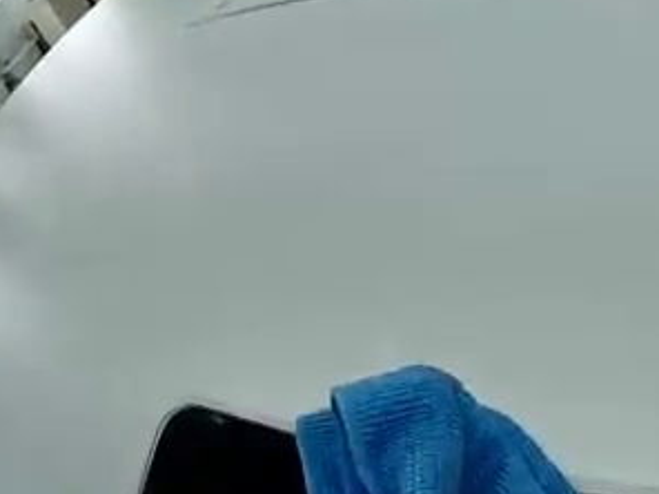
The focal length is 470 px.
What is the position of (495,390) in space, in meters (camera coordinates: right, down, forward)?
(0.053, 0.045, 0.137)

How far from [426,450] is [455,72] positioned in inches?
8.13

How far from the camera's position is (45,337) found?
0.234 metres

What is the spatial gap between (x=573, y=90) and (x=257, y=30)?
252 mm

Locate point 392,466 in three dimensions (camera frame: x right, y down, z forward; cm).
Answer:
(1.3, 4.8, 9.4)

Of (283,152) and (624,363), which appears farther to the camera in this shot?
(283,152)

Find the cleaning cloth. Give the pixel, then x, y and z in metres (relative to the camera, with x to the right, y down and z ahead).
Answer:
(428,461), at (0.021, 0.046, 0.092)

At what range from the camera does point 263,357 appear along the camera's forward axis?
0.175 meters

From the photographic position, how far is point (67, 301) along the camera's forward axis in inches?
9.56

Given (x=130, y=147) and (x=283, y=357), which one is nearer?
(x=283, y=357)

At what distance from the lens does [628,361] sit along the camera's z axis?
0.126 metres

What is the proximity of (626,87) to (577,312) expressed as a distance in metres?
0.136

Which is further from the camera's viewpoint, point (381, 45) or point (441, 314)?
point (381, 45)

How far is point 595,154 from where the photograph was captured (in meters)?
0.177

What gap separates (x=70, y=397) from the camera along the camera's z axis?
0.664 ft

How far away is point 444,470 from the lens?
90 millimetres

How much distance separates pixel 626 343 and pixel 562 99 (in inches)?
5.11

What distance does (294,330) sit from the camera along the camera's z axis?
0.177 meters
